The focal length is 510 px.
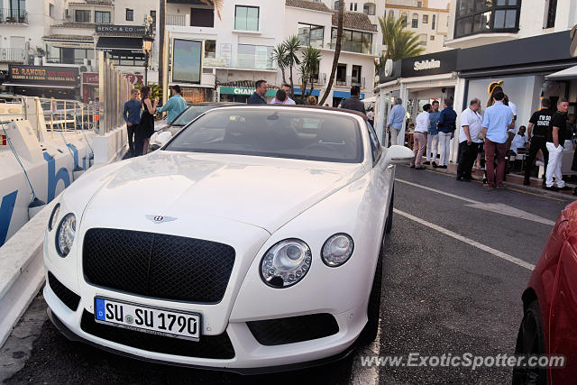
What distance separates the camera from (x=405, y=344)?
3137 mm

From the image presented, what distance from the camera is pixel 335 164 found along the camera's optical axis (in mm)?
3779

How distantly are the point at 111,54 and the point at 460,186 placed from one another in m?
46.2

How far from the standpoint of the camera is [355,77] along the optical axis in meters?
55.5

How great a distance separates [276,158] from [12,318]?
80.2 inches

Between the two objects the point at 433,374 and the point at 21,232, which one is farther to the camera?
the point at 21,232

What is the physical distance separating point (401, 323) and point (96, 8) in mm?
59533

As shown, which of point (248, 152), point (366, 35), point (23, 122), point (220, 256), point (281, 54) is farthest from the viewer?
point (366, 35)

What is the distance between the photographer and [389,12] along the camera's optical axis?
253 feet

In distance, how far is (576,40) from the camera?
701 centimetres

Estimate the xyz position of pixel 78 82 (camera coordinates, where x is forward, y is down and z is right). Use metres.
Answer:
(48.03, -10.29, -19.61)

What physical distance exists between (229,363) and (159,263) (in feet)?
1.84

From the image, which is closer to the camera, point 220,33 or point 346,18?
point 220,33

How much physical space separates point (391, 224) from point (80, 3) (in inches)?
2300

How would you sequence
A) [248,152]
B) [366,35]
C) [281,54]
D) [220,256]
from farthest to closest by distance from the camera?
[366,35] > [281,54] > [248,152] > [220,256]

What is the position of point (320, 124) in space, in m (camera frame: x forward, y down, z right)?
(4.33, -0.57, 0.27)

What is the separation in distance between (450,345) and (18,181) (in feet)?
17.8

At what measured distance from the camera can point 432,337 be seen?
3.26 metres

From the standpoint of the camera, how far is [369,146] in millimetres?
4148

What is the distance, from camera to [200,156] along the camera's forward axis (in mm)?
3834

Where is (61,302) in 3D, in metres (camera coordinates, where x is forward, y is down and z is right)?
(2.67, 0.57, -1.18)

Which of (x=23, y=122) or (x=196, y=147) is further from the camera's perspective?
(x=23, y=122)

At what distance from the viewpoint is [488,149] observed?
429 inches
